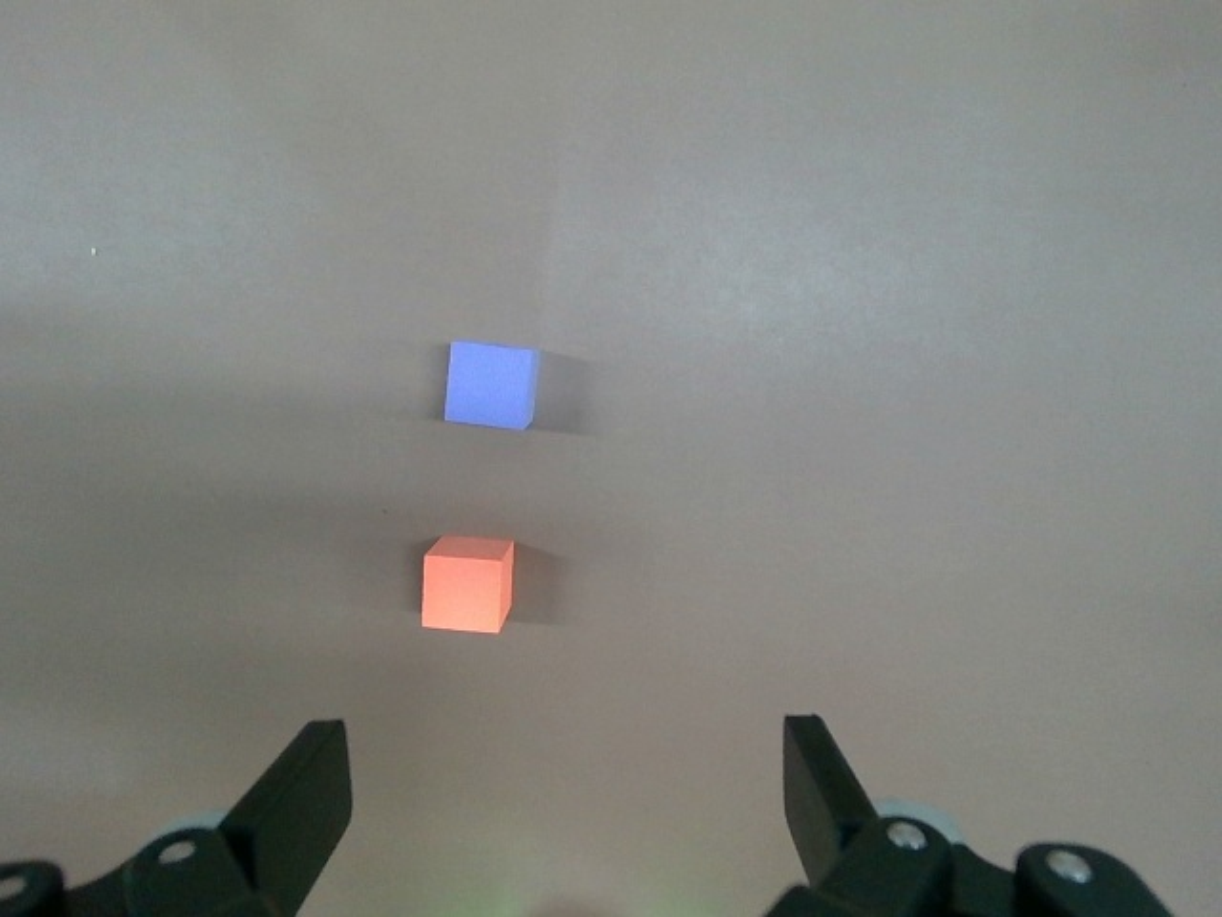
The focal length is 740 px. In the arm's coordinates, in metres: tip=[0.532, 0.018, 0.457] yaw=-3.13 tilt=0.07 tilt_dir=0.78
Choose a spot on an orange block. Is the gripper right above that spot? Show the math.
Orange block: at (468, 572)
Where the gripper would land: (623, 445)
Error right in the image: about -0.119 m
Error up in the image: about -0.091 m
Image right, in the arm's axes = (cos(yaw), sin(yaw)) = (cos(-3.13), sin(-3.13)) = (-1.000, -0.012)
Image up, in the arm's axes = (-sin(yaw), cos(yaw)) = (0.012, -1.000)
Move = error right * image right + error up * image up = -0.119 * (-1.000, -0.012) + (-0.091) * (0.012, -1.000) = (0.118, 0.092) m
Goal = tip + move = (0.532, 0.018) + (0.118, 0.092) = (0.650, 0.110) m
Length of the move = sqrt(0.118^2 + 0.092^2) = 0.150 m
Lined up (within 0.02 m)? 0.150 >= 0.02, so no
